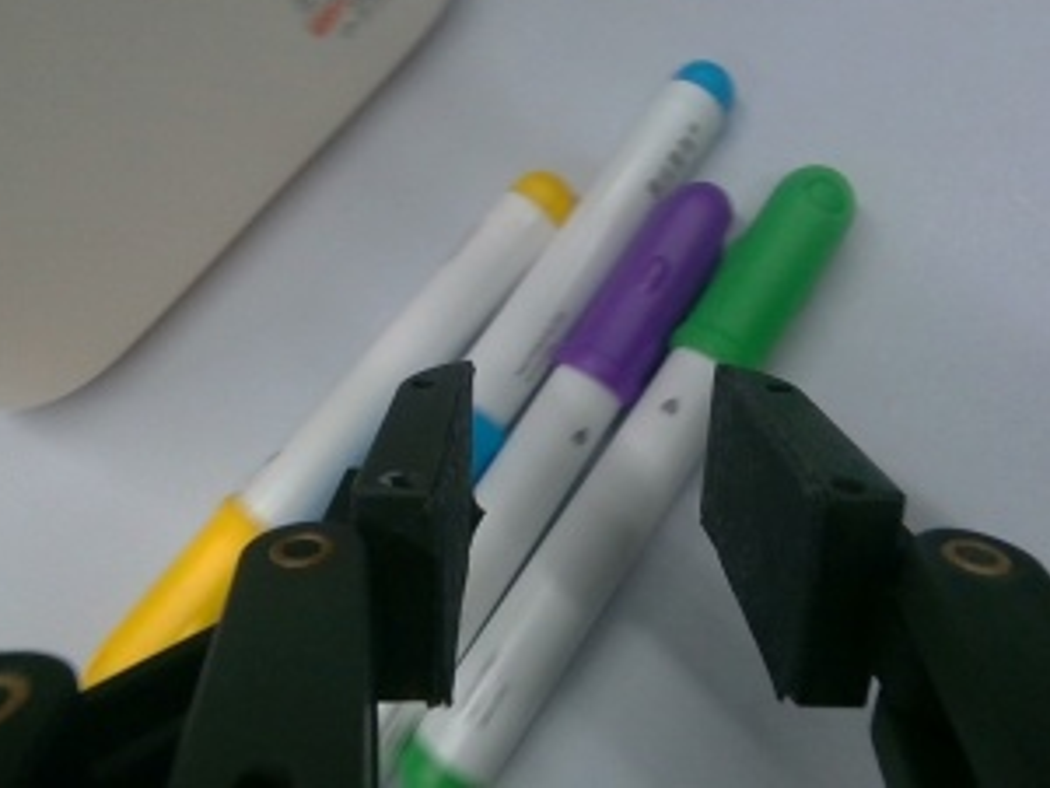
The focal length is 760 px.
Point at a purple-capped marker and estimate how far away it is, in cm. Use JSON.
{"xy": [614, 348], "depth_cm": 14.3}
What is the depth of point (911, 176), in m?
0.157
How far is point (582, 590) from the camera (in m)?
0.131
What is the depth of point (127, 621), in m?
0.140
